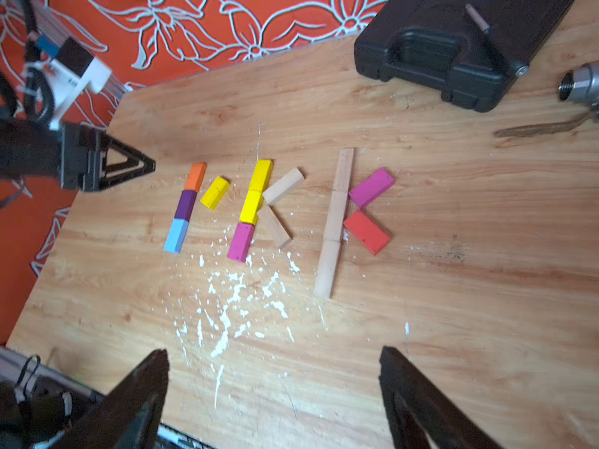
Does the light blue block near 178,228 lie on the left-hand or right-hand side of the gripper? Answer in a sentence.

To reach the light blue block near 178,228, the hand has to go left.

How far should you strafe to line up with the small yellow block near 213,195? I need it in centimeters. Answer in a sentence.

Lining my fingers up with the small yellow block near 213,195 takes a sideways move of 12.4 cm to the left.

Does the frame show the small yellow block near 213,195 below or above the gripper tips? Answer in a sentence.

The small yellow block near 213,195 appears above the gripper tips in the frame.

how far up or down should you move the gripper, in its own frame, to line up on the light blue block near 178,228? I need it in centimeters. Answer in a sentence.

For the arm to point straight at the light blue block near 178,228, its up/down shift in the tool frame is 14.6 cm down.

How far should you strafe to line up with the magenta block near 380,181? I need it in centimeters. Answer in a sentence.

To line the gripper up with the magenta block near 380,181, it needs to move 15.3 cm to the right.

